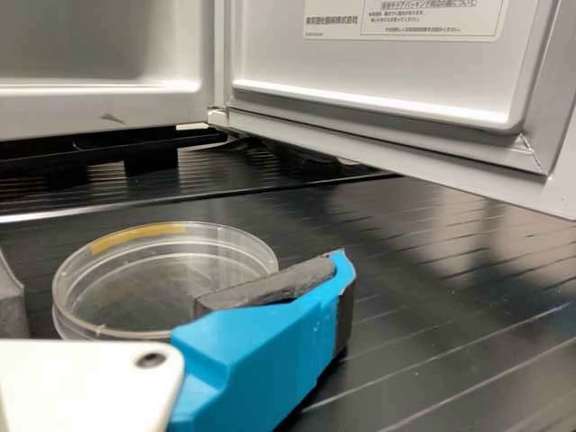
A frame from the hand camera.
(1) Work out how far the point at (450, 241) is from the open door located at (387, 64). (in centimetres)
Solution: 12.9 centimetres
(2) What is the distance between the camera and the open door located at (387, 64)? (in centimetres)
Solution: 27.6 centimetres
(3) What is the distance between the camera and the point at (445, 137)? (in centimetres)
Solution: 25.5 centimetres
